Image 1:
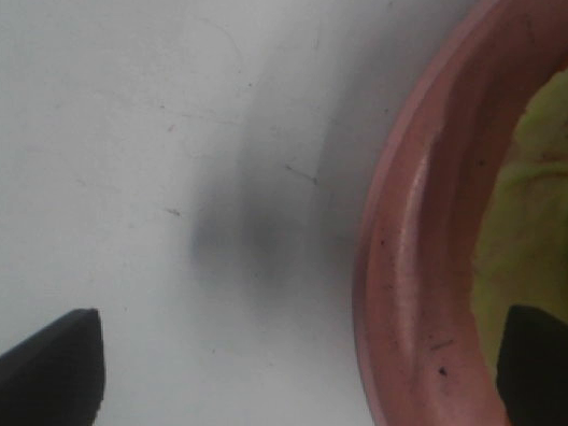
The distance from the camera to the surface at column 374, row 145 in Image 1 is 16.5 centimetres.
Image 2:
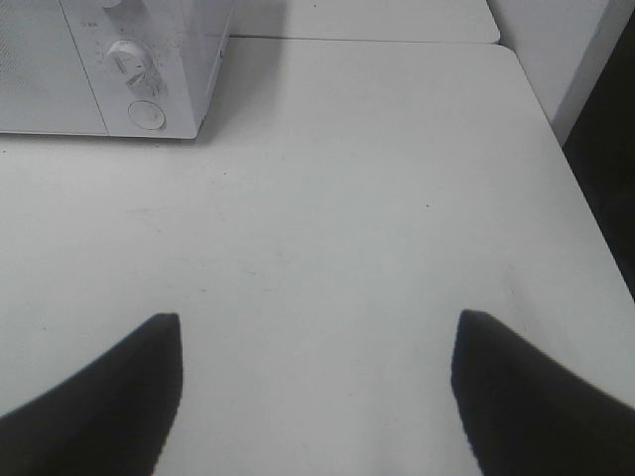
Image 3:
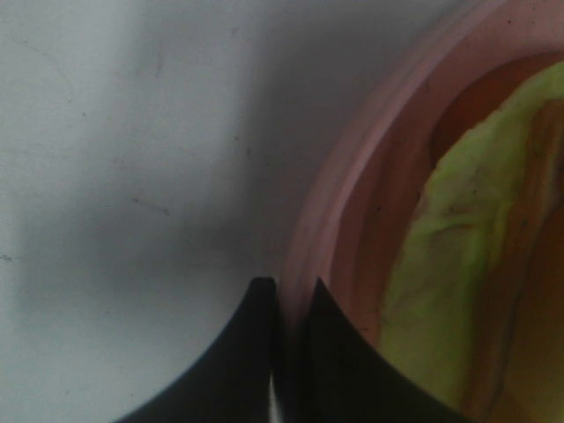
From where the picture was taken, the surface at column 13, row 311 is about 13.0 centimetres away.
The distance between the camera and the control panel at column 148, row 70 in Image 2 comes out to 45.5 centimetres.
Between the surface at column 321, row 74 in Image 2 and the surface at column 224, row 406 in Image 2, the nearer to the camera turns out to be the surface at column 224, row 406 in Image 2.
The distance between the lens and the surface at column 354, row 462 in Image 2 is 33.4 centimetres.
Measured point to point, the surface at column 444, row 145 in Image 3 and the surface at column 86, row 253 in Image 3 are 10.4 centimetres apart.
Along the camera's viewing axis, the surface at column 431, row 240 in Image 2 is 46.3 centimetres out.
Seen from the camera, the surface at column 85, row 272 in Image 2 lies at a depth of 43.2 centimetres.
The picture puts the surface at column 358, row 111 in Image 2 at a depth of 59.5 centimetres.
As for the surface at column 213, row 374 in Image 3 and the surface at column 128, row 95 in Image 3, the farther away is the surface at column 128, row 95 in Image 3.
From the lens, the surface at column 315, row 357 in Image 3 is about 7.9 centimetres away.
